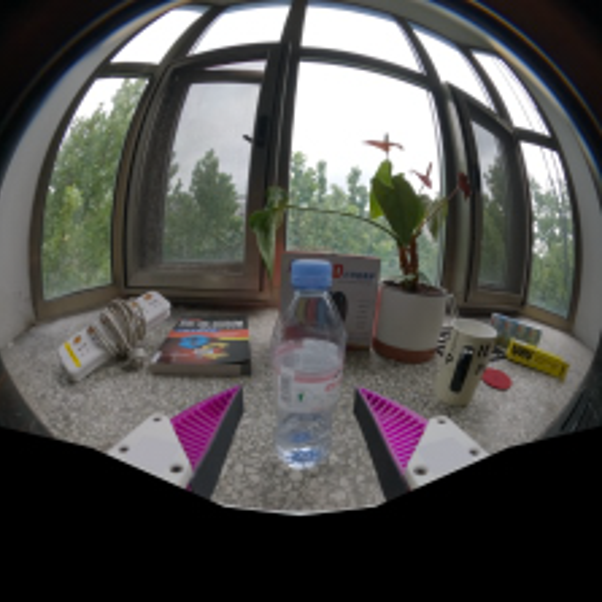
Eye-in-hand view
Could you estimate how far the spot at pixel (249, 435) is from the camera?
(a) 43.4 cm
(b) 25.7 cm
b
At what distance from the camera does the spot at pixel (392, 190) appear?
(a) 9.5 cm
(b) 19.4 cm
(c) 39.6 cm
c
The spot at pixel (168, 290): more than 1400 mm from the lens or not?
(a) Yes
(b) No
b
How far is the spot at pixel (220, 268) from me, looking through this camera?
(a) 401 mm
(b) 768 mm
b
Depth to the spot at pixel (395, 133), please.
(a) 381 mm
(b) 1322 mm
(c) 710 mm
c
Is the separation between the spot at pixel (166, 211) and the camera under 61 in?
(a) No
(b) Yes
b
